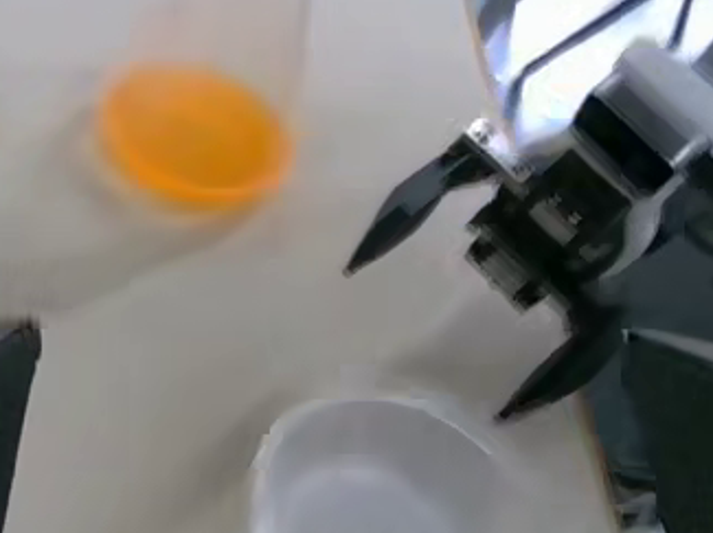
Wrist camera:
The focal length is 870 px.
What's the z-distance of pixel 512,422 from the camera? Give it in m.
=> 0.381 meters
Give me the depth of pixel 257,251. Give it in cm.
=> 38.9 centimeters
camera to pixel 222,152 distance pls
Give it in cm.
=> 41.6 centimeters
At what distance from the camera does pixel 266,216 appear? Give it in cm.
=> 40.4 centimeters
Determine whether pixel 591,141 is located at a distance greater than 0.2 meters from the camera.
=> yes
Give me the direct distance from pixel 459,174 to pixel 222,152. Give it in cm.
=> 12.3 centimeters
